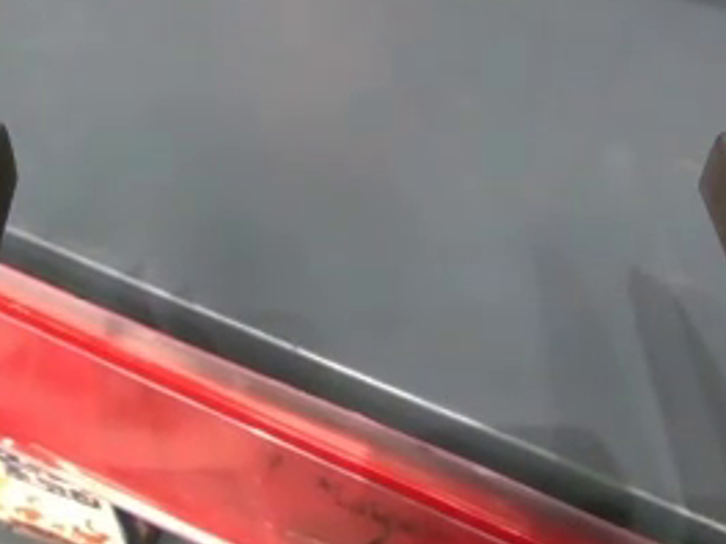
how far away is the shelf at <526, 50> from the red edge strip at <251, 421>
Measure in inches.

4.2 inches

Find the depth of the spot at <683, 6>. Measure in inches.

8.6 inches

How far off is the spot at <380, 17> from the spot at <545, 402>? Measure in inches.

3.9 inches

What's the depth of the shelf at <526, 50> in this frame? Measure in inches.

8.2 inches

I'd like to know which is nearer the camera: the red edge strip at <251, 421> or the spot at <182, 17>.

the red edge strip at <251, 421>

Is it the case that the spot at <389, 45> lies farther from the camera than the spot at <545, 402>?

yes

